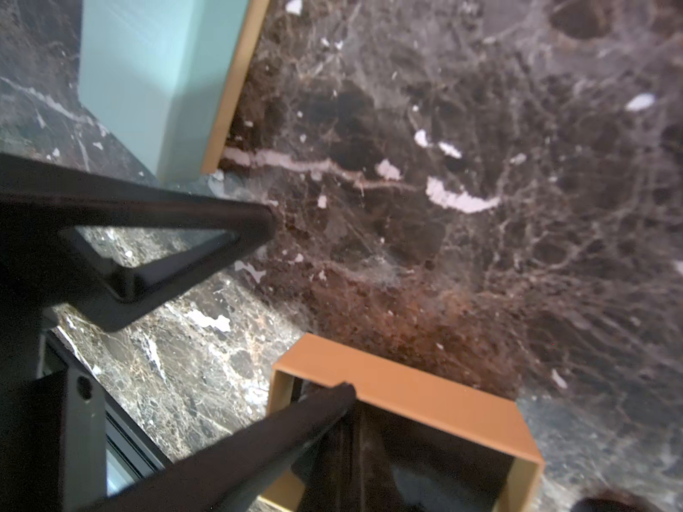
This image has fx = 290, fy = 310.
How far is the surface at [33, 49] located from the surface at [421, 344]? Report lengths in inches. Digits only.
10.2
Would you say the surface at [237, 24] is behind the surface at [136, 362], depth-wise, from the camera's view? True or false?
False
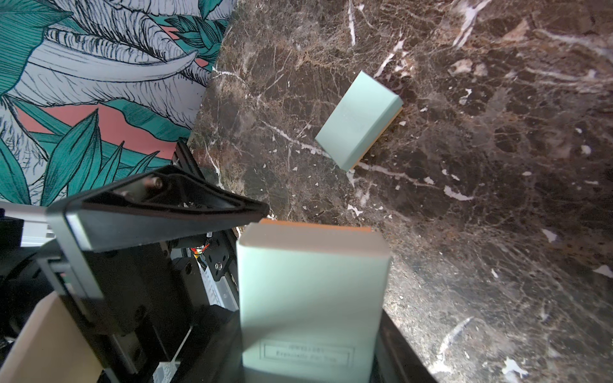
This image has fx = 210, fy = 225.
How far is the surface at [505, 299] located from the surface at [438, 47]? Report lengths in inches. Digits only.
8.0
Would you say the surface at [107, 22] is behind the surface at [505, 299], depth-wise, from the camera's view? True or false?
True
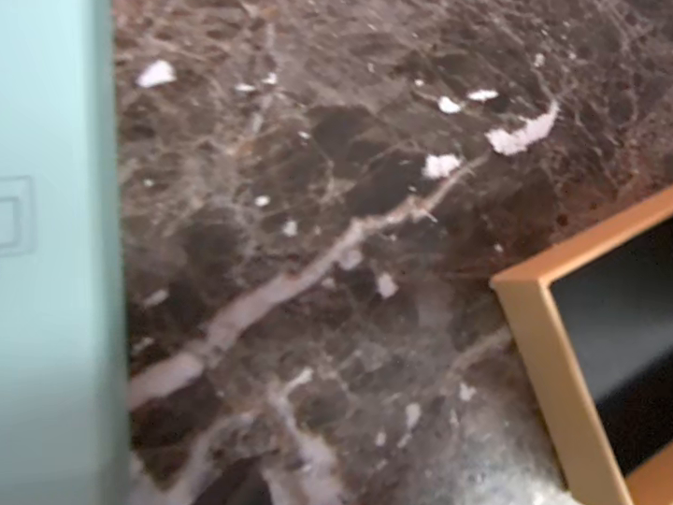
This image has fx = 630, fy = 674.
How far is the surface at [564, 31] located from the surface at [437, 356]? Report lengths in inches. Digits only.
3.2
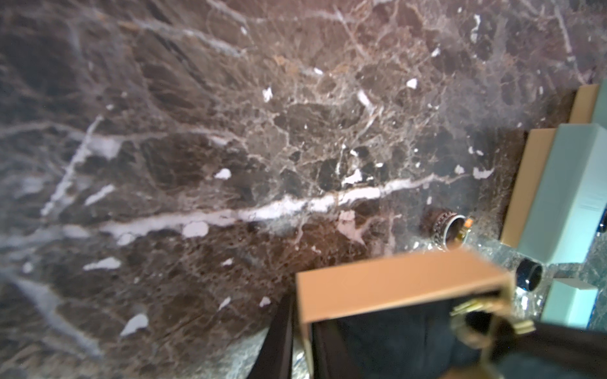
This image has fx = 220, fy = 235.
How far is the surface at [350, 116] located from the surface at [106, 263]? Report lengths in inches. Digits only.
4.0
